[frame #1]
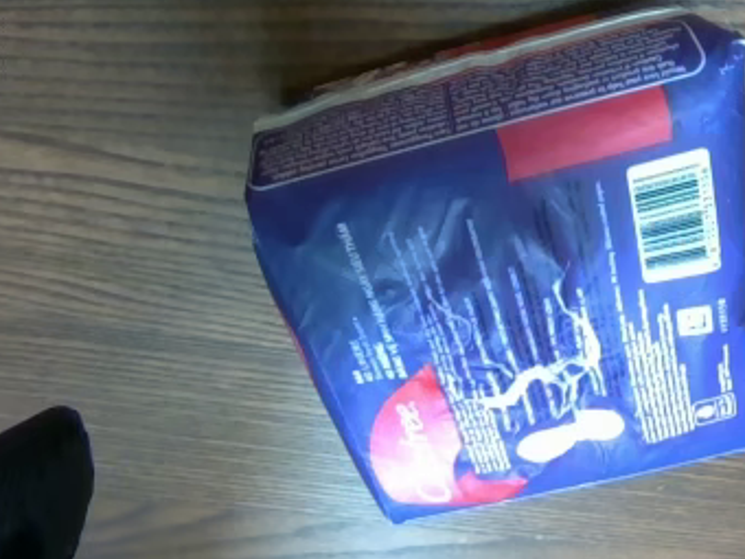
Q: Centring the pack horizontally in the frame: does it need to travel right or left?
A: left
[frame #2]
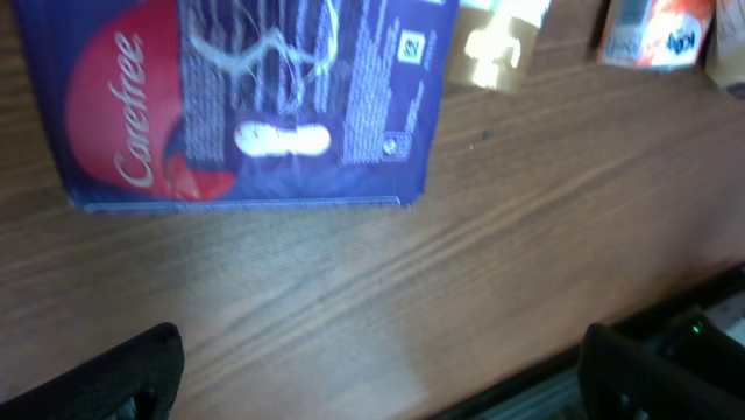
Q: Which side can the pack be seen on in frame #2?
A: left
